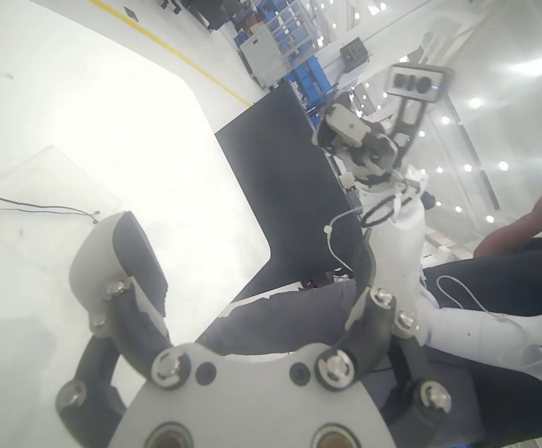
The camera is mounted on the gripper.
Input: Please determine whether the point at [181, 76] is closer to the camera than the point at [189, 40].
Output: yes
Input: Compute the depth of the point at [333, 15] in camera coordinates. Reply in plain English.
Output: The depth is 4.61 m.
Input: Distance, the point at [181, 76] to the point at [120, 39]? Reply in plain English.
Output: Looks like 0.65 m.
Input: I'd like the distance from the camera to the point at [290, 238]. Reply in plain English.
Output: Roughly 0.94 m.
